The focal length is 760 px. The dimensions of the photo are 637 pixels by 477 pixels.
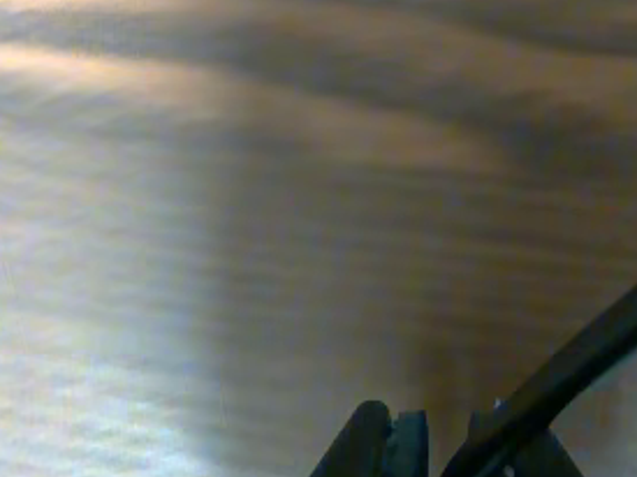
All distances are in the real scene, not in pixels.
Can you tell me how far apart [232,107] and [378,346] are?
39mm

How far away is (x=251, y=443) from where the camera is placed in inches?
4.52

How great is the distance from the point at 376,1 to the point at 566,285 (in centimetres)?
4.6

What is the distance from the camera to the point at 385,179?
102 mm

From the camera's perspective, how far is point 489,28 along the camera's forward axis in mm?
94

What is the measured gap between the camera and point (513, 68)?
94 mm

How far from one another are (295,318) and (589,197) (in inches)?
1.74

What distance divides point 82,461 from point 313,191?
0.056m

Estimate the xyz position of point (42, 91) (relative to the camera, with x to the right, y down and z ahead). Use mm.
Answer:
(-39, -21, 115)

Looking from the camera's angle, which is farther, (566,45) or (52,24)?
(52,24)

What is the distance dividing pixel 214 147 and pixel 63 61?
25mm

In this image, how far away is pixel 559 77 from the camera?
0.304ft

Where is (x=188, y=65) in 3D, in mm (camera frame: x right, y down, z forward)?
(-18, -24, 108)

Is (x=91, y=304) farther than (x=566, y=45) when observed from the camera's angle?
Yes

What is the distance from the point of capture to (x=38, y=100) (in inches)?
4.53

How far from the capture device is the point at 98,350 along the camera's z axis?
11.9 cm

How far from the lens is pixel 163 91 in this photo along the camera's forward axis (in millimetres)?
109

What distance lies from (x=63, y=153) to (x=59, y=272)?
17 mm

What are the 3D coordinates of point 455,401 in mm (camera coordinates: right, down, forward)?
(19, 22, 104)

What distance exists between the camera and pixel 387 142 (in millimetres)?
101
